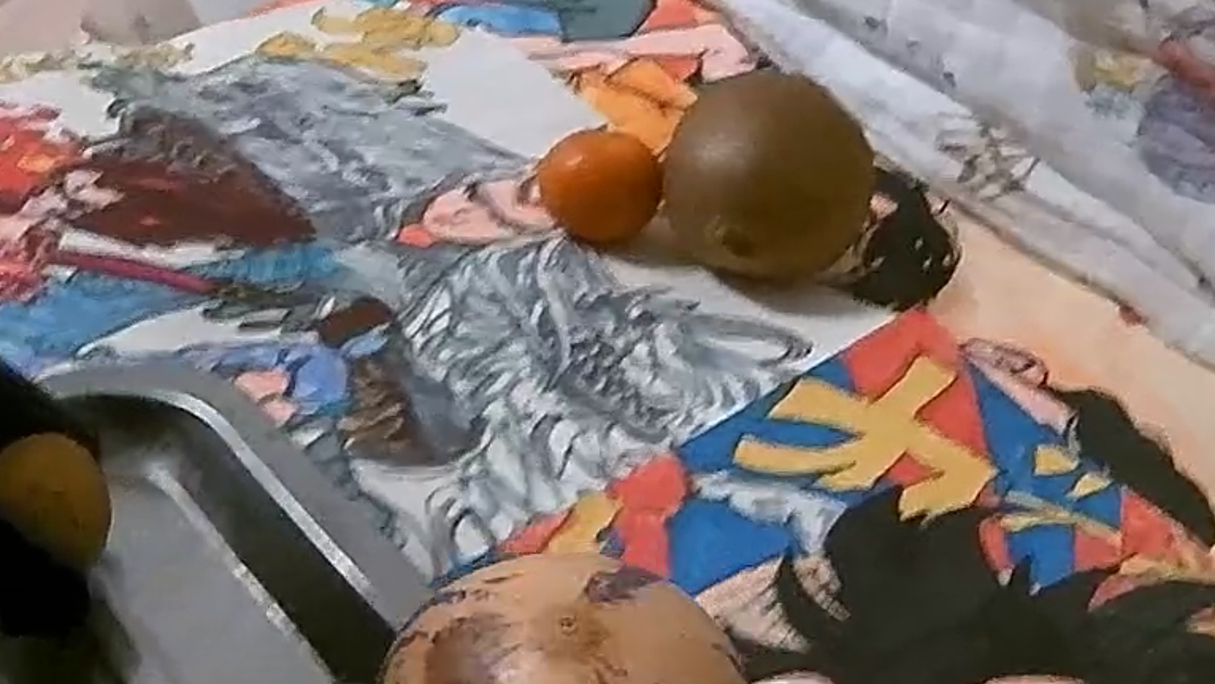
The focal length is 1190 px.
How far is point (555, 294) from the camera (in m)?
0.303
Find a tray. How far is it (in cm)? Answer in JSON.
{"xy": [245, 591], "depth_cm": 21.2}
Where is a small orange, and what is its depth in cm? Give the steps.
Position in the image: (597, 175)
Endpoints: (560, 141), (645, 226)
Span in the image = √((645 − 560)² + (226 − 141)²) = 120 px
Physical span ≈ 3.3 cm
Depth = focal length × physical span / span in the image = 1190 × 3.3 / 120 = 32.7 cm
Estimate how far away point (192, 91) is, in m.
0.357
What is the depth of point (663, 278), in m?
0.313
